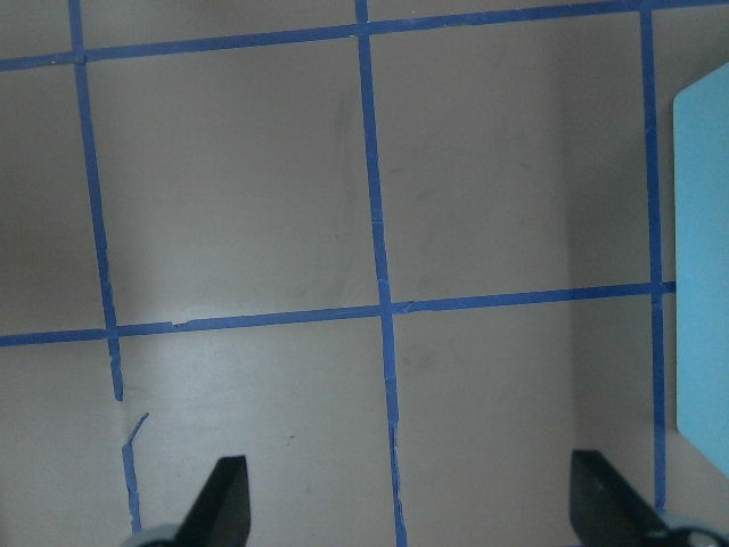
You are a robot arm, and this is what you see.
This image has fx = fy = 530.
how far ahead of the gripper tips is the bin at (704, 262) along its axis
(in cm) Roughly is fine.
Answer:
26 centimetres
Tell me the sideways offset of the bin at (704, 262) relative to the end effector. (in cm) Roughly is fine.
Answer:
25 centimetres right
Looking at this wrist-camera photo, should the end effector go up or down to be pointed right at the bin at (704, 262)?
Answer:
up
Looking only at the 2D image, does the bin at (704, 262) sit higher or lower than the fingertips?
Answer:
higher
